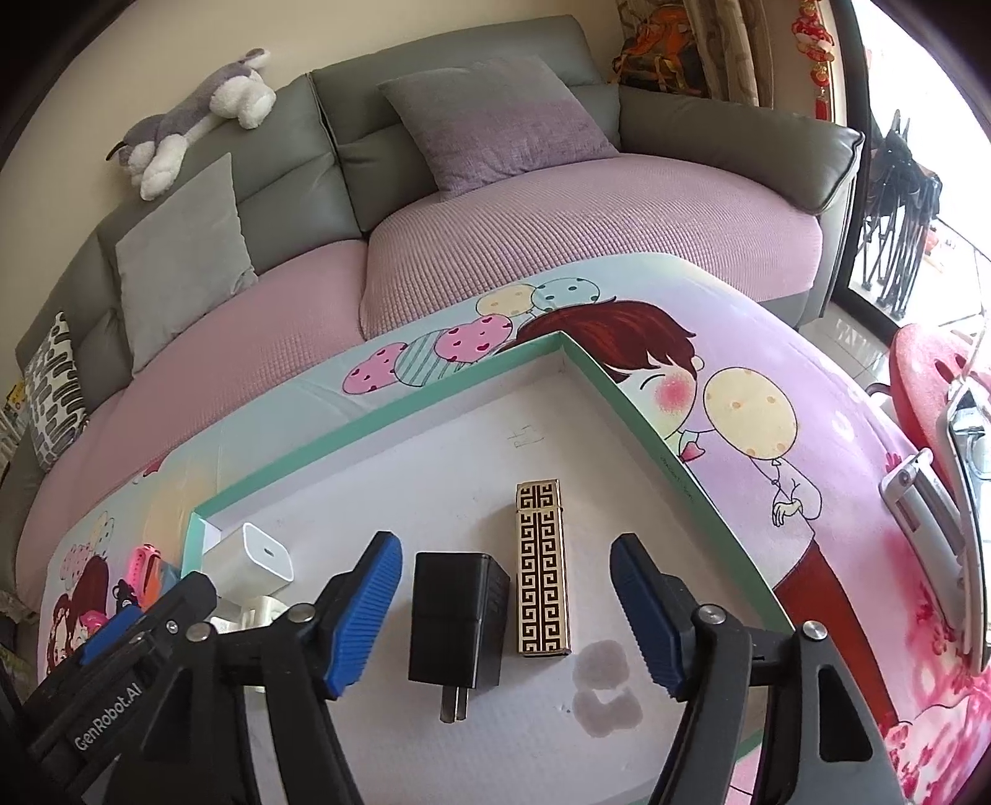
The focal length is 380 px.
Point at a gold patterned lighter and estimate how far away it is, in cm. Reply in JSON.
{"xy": [542, 579], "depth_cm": 14.8}
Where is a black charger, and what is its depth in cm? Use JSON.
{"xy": [459, 591], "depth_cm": 12.8}
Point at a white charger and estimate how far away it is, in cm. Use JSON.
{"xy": [246, 566], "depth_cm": 15.8}
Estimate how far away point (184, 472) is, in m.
0.284
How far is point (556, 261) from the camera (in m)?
0.384
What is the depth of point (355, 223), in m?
0.743
